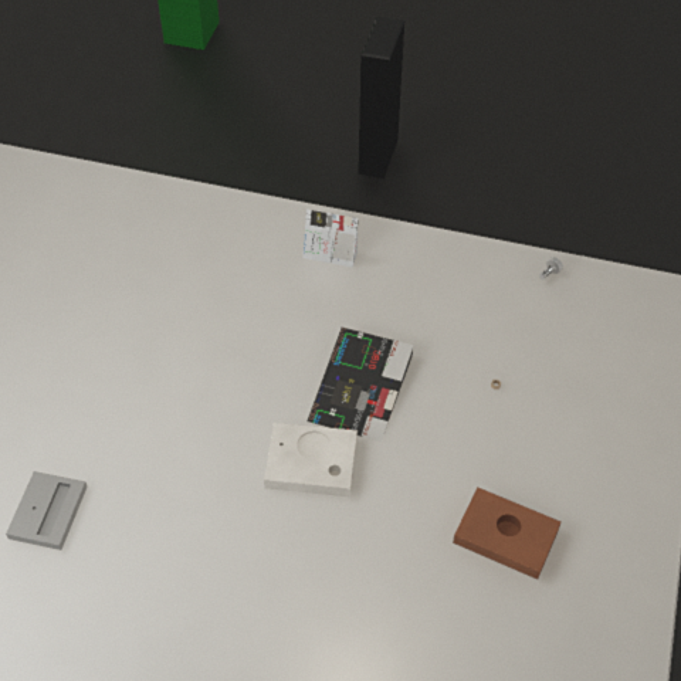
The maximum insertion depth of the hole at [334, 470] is 0.5in.
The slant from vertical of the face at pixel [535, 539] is 90°.
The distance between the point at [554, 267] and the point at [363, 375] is 10.5in.
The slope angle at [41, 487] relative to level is 0°.
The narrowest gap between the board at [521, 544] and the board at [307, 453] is 4.3in.
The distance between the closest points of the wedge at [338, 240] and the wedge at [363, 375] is 4.1in.
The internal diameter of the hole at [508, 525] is 0.9in.
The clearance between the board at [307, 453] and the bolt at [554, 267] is 11.8in.
